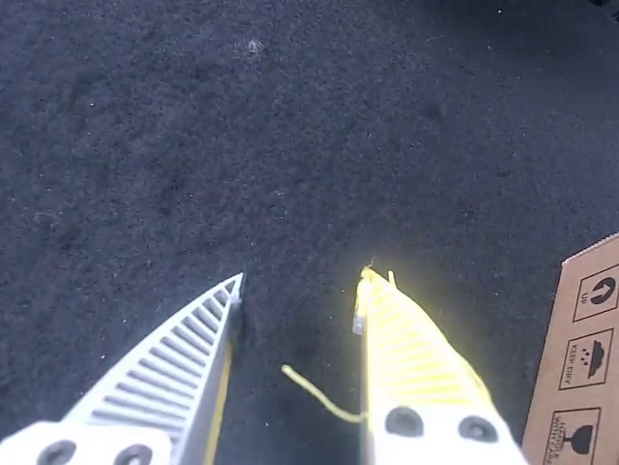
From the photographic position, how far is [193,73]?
21.0 centimetres

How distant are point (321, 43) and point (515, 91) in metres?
0.115

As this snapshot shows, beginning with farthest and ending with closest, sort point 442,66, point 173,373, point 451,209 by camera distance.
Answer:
point 442,66 → point 451,209 → point 173,373

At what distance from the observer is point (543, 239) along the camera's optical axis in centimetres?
21.2

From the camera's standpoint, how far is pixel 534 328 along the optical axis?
19.0 centimetres

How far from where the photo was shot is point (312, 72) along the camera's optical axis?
0.227 m

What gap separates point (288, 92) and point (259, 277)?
0.318 ft

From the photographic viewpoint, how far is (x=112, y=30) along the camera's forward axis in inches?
8.33

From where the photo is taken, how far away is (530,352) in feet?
0.608

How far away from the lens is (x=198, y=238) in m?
0.176

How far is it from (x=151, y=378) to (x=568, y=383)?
0.499 ft

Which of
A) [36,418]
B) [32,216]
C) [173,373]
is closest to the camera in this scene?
[173,373]

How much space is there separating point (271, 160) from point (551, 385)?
5.72 inches

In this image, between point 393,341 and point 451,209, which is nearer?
point 393,341

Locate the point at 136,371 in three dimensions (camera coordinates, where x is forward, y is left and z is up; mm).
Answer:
(89, 32, -29)

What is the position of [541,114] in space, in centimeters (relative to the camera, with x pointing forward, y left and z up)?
(24.9, -13.7, 6.3)

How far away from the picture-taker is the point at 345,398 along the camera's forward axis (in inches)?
6.37

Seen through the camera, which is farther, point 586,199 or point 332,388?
point 586,199

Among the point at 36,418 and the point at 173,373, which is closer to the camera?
the point at 173,373

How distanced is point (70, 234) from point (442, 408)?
14.3cm

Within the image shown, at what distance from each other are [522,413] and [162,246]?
0.155 meters

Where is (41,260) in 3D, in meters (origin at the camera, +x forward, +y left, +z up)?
(0.160, 0.093, -0.012)

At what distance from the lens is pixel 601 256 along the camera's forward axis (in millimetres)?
185
